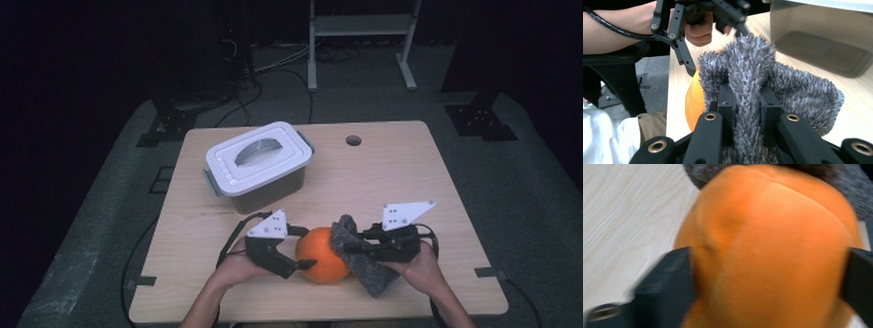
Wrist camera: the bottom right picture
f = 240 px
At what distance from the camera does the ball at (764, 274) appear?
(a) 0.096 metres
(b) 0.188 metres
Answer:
a
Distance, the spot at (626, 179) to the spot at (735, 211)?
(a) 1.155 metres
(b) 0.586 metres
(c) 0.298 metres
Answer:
c
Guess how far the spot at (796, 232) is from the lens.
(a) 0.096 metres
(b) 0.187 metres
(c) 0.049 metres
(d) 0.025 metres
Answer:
a
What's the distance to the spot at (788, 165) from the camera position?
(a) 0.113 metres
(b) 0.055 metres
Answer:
a
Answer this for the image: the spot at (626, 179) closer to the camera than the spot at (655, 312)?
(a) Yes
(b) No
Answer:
b
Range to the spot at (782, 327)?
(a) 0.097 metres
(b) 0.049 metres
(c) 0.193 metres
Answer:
a
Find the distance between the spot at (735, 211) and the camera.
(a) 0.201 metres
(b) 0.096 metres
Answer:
b
